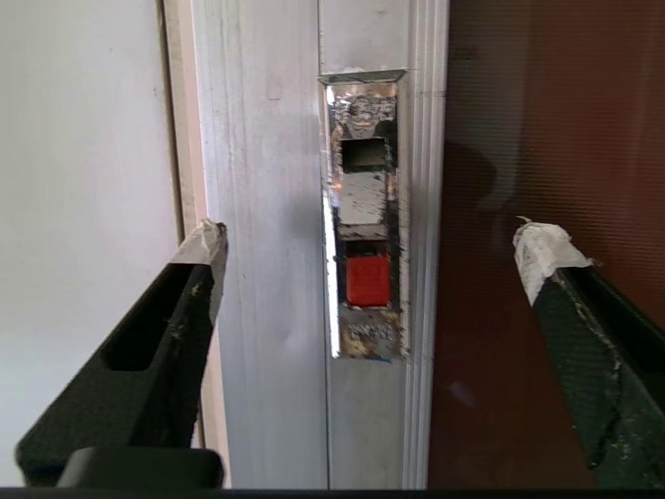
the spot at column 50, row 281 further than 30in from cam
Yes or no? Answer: no
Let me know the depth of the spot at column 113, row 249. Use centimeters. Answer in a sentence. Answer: The spot at column 113, row 249 has a depth from the camera of 37.6cm.
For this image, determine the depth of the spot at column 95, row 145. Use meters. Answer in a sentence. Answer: The estimated depth of the spot at column 95, row 145 from the camera is 0.354m.
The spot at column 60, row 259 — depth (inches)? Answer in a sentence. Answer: The spot at column 60, row 259 appears at a camera distance of 15.1in.
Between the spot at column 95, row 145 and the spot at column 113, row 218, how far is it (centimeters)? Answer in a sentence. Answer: The 3D distance between the spot at column 113, row 218 and the spot at column 95, row 145 comes to 6.0cm.
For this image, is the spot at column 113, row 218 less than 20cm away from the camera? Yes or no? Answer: no
